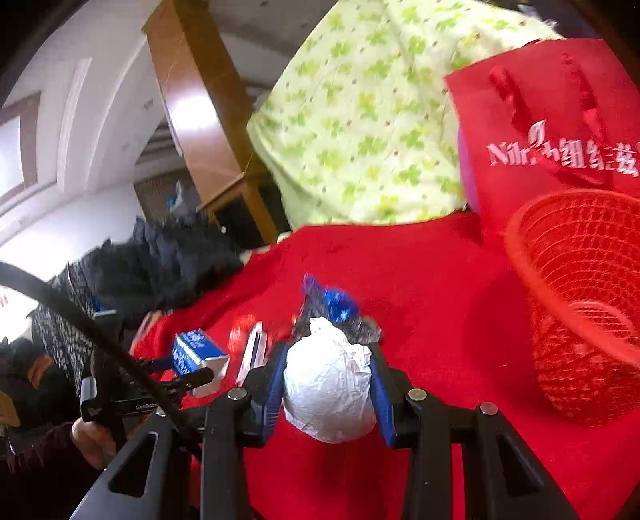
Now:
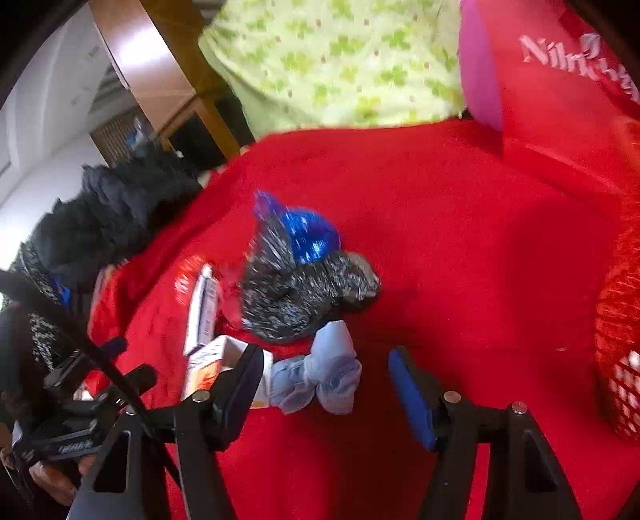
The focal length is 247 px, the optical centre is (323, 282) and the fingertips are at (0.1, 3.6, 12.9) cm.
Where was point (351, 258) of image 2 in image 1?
[365, 319]
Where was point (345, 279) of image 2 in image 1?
[359, 331]
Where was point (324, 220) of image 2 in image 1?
[349, 296]
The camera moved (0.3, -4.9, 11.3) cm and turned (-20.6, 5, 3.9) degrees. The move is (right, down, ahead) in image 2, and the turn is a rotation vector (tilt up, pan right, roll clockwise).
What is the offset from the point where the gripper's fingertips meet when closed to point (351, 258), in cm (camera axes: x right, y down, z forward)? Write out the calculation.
Same point in image 1: (365, 319)
Lens distortion: small
Without the rotation = (365, 319) rotated by (20.6, -5, -3.9) degrees = (343, 227)
Disparity in y = 227 - 258 = -31 px
Pixels from centre = 227 - 282 = -55 px
Depth = (focal length * move down - pixels from centre * move ahead) / disparity = (247 * (-4.9) - (-55) * 11.3) / (-31) = (-1210.3 - (-621.5)) / (-31) = -588.8 / (-31) = 19.0 cm
Right of the camera = (x - centre x) * depth / focal length = (351 - 323) * 19.0 / 247 = 2.2 cm
Down from the camera = (y - centre y) * depth / focal length = (258 - 282) * 19.0 / 247 = -1.8 cm
Offset = (right, down, depth) - fingertips = (2.2, -1.8, 19.0) - (0.1, 3.6, 12.9) = (2.1, -5.4, 6.1) cm
Between the fingers? no
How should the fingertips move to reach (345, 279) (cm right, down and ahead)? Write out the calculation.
Same point in image 1: (359, 331)
Lens distortion: small
Without the rotation = (359, 331) rotated by (20.6, -5, -3.9) degrees = (337, 239)
Disparity in y = 239 - 279 = -40 px
Pixels from centre = 239 - 282 = -43 px
Depth = (focal length * move down - pixels from centre * move ahead) / disparity = (247 * (-4.9) - (-43) * 11.3) / (-40) = (-1210.3 - (-485.9)) / (-40) = -724.4 / (-40) = 18.1 cm
Right of the camera = (x - centre x) * depth / focal length = (345 - 323) * 18.1 / 247 = 1.6 cm
Down from the camera = (y - centre y) * depth / focal length = (279 - 282) * 18.1 / 247 = -0.2 cm
Offset = (right, down, depth) - fingertips = (1.6, -0.2, 18.1) - (0.1, 3.6, 12.9) = (1.5, -3.8, 5.2) cm
Between the fingers? no
